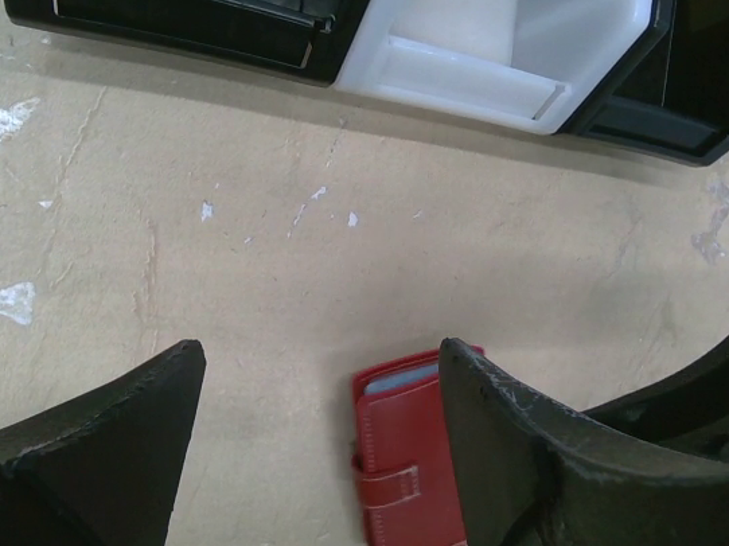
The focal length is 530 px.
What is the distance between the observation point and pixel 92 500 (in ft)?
0.264

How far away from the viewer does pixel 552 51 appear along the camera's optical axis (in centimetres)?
25.7

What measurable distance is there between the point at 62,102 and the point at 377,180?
143 mm

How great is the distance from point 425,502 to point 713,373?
0.149 metres

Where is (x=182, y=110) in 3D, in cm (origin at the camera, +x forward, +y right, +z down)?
(22.3, -7.9, -7.1)

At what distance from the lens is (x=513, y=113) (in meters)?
0.253

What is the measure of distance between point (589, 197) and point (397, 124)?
0.137 m

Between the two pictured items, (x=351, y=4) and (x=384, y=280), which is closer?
(x=351, y=4)

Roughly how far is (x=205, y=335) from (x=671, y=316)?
311mm

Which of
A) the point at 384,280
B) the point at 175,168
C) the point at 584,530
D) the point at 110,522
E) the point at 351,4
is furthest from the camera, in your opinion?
the point at 384,280

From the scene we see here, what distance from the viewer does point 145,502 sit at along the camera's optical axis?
0.103 m

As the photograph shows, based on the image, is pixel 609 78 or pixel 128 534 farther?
pixel 609 78

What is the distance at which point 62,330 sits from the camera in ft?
0.703

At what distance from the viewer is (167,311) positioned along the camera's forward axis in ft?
0.757

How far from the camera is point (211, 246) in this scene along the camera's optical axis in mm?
235

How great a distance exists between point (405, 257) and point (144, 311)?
0.130m

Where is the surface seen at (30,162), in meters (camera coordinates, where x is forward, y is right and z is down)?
(0.203, -0.134, -0.044)

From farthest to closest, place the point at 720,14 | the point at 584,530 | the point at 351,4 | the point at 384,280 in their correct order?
the point at 720,14 > the point at 384,280 > the point at 351,4 > the point at 584,530

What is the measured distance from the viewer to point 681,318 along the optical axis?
36.8cm

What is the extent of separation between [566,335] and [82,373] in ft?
0.880

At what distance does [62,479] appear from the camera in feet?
0.235

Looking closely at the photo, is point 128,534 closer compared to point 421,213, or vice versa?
point 128,534

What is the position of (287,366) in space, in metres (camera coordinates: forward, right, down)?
(0.256, -0.038, 0.046)
